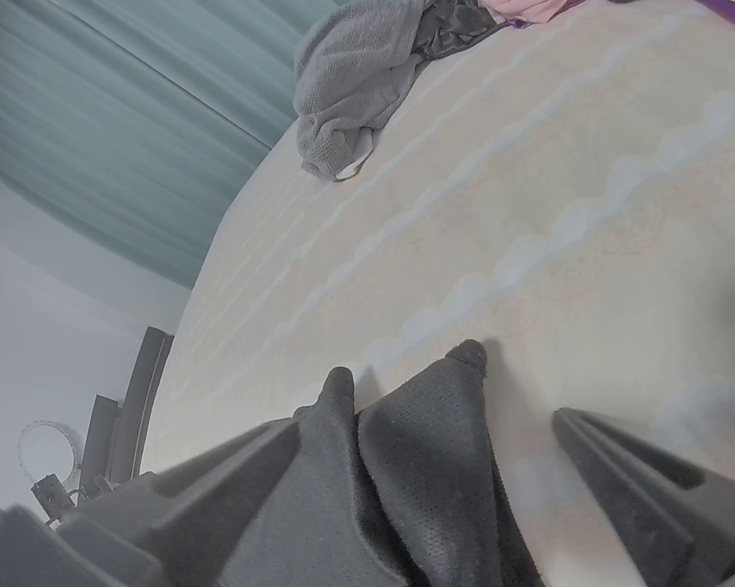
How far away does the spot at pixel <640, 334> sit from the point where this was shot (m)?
approximately 0.063 meters
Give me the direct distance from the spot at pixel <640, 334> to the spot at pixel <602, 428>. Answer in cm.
approximately 3.0 centimeters
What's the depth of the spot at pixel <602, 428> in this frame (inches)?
approximately 2.4 inches
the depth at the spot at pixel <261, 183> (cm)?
approximately 83.1 centimeters
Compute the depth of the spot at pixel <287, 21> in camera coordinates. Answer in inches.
approximately 38.6 inches
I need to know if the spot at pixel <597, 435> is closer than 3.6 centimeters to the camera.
no
